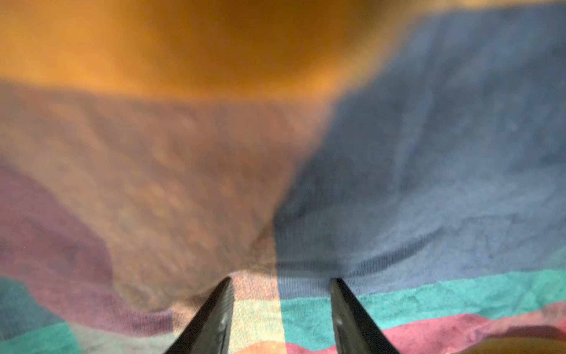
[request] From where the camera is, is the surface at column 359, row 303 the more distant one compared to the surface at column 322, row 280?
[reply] no
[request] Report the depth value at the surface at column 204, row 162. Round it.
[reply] The z-distance from the camera to the surface at column 204, row 162 is 7 centimetres.
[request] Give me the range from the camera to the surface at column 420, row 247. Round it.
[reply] As far as I can tell, the surface at column 420, row 247 is 9 centimetres from the camera.
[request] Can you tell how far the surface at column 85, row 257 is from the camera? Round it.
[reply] Looking through the camera, the surface at column 85, row 257 is about 8 centimetres away.
